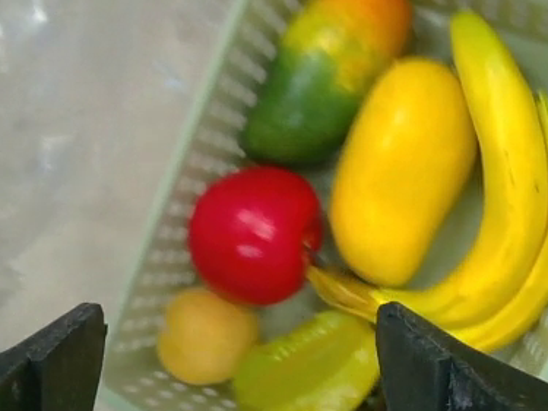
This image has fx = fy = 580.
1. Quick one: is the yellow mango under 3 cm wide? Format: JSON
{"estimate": false}
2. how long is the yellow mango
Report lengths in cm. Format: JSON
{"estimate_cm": 11.2}
